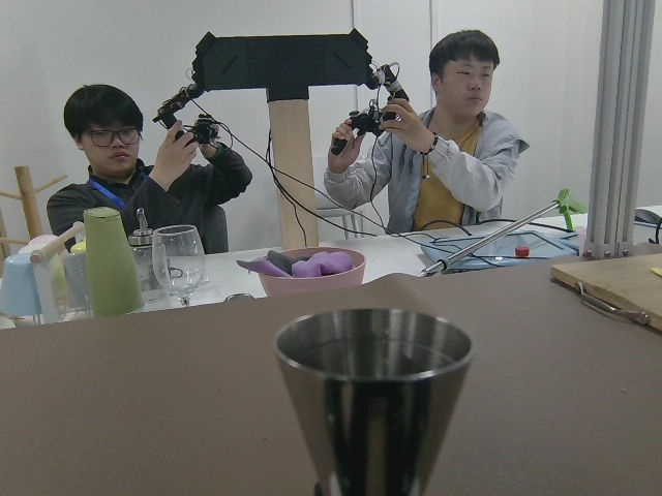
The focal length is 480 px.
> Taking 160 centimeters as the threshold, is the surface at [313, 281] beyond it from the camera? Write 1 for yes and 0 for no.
0
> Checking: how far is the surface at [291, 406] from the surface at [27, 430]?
Estimated: 20.5 centimeters.
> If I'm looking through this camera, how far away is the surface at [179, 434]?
About 35.9 centimeters.
